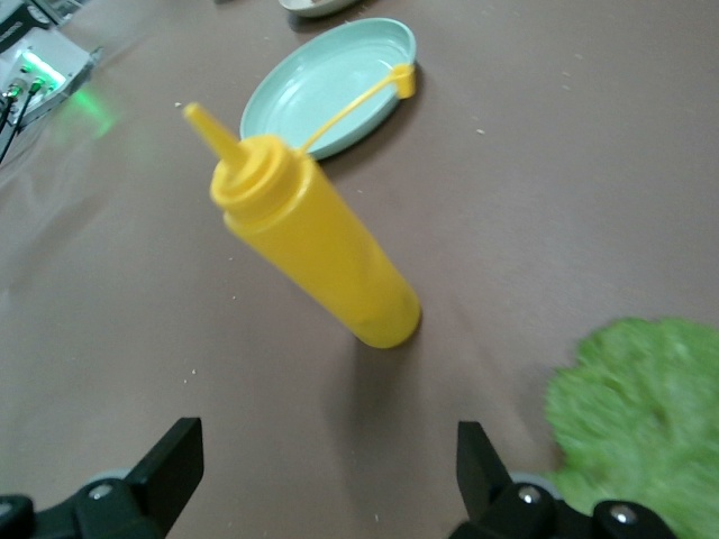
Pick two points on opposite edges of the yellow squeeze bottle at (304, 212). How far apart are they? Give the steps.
Actual span ~ 4.3 cm
Opposite edges: (267, 258), (329, 184)
Span in the image = sqrt((329 - 267)**2 + (258 - 184)**2) = 97 px
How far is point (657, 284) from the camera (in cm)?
22.7
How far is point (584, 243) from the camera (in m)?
0.256
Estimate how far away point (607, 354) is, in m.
0.215
